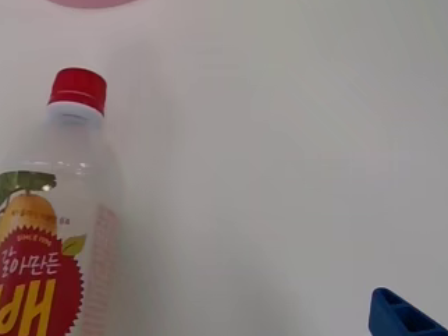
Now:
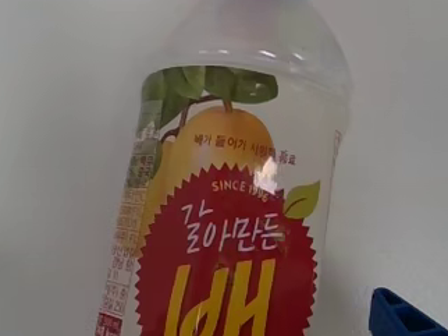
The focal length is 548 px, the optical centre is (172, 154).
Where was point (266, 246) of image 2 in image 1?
[49, 271]
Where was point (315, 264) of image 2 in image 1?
[82, 282]
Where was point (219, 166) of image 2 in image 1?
[21, 227]
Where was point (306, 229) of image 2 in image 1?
[76, 261]
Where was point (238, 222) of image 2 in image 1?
[32, 258]
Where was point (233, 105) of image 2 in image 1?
[30, 192]
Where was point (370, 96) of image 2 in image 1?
[156, 183]
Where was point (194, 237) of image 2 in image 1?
[5, 268]
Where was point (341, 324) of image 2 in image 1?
[133, 331]
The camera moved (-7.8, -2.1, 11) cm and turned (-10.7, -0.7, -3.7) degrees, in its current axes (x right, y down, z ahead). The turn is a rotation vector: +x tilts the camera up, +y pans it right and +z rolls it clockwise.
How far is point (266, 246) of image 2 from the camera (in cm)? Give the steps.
In image 1: (49, 271)
Lens distortion: small
Without the rotation = (49, 271) rotated by (10.7, 0.7, 3.7) degrees = (55, 159)
Parallax in x = 55 - 266 = -211 px
Pixels from centre = 55 - 172 = -117 px
Depth = (focal length * move right - pixels from centre * move ahead) / parallax = (548 * (-7.8) - (-117) * 11) / (-211) = (-4274.4 - (-1287)) / (-211) = -2987.4 / (-211) = 14.2 cm
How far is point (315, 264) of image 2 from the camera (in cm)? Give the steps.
In image 1: (82, 282)
Lens distortion: small
Without the rotation = (82, 282) rotated by (10.7, 0.7, 3.7) degrees = (86, 172)
Parallax in x = 86 - 315 = -229 px
Pixels from centre = 86 - 172 = -86 px
Depth = (focal length * move right - pixels from centre * move ahead) / parallax = (548 * (-7.8) - (-86) * 11) / (-229) = (-4274.4 - (-946)) / (-229) = -3328.4 / (-229) = 14.5 cm
